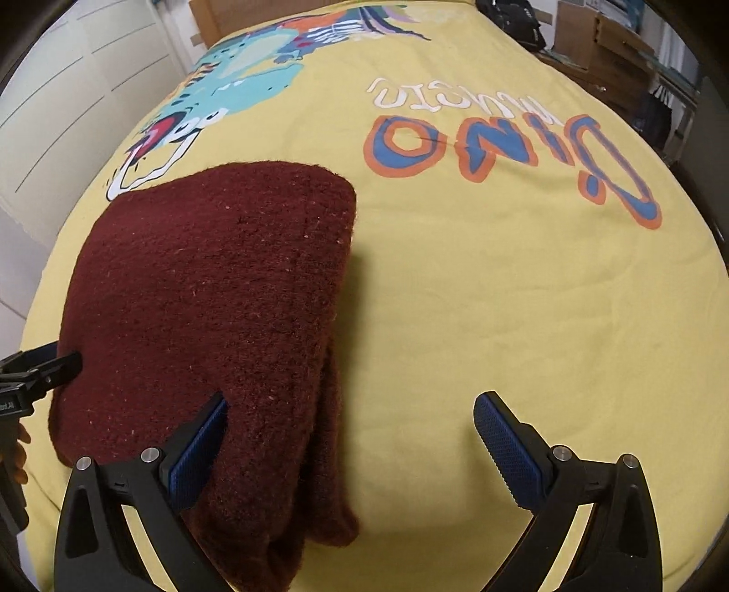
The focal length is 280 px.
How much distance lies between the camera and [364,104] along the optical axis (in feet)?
0.932

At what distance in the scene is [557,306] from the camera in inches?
5.95

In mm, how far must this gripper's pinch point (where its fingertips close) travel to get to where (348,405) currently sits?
27

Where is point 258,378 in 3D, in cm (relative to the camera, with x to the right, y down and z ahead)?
(-3.9, 2.6, 10.2)

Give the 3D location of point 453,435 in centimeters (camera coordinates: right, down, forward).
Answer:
(5.0, 6.6, 13.5)

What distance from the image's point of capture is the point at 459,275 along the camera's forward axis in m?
0.171

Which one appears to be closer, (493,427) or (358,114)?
(493,427)

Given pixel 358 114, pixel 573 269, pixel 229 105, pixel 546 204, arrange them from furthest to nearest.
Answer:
pixel 229 105 → pixel 358 114 → pixel 546 204 → pixel 573 269

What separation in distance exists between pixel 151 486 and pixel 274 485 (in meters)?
0.049

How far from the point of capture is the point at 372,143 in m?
0.237

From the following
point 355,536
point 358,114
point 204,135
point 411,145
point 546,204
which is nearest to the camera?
point 355,536

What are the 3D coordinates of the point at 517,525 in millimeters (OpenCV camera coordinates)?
(88, 118, 103)

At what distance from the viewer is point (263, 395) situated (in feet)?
0.328

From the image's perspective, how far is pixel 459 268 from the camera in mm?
173

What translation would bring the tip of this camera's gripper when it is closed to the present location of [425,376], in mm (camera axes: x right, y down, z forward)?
(36, -1, 22)

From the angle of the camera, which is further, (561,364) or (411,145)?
(411,145)

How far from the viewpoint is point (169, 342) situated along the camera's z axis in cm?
11.5

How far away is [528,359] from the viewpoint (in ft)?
0.469

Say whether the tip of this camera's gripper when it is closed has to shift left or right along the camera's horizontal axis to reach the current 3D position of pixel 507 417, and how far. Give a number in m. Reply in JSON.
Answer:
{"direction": "right", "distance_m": 0.053}

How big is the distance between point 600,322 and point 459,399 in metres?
0.117

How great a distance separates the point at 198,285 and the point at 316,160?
180 millimetres

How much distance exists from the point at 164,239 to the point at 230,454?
12.2 centimetres

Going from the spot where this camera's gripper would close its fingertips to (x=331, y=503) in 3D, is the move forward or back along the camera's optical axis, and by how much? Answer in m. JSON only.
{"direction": "back", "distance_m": 0.024}

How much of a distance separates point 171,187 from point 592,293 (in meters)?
0.311

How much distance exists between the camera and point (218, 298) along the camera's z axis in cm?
11.6

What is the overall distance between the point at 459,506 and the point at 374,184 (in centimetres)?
23.0

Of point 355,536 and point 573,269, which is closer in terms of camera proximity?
point 355,536
